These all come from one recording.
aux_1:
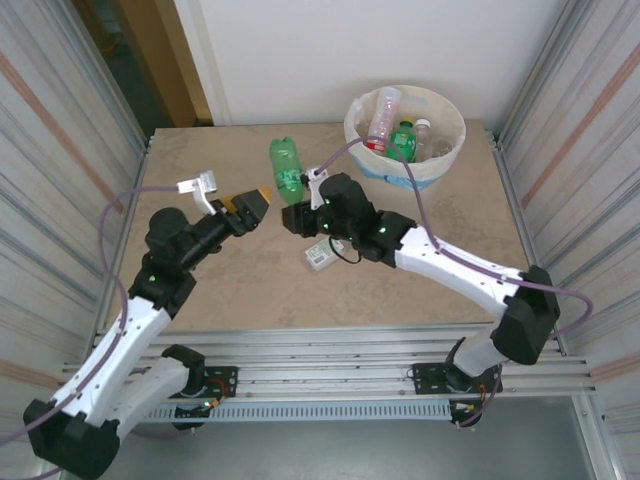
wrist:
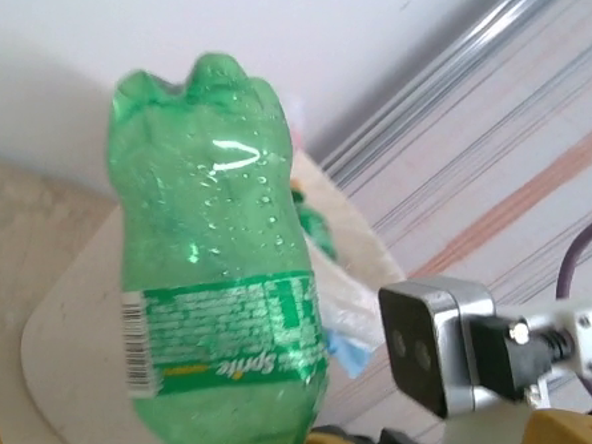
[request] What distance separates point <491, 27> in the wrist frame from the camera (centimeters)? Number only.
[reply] 88.2
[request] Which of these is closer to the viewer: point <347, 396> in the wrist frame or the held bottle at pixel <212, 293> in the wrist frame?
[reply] held bottle at pixel <212, 293> in the wrist frame
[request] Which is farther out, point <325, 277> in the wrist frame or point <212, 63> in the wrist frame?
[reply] point <325, 277> in the wrist frame
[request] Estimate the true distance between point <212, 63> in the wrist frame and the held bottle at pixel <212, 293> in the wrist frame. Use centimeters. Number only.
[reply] 7.2
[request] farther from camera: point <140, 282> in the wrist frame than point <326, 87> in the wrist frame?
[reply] no
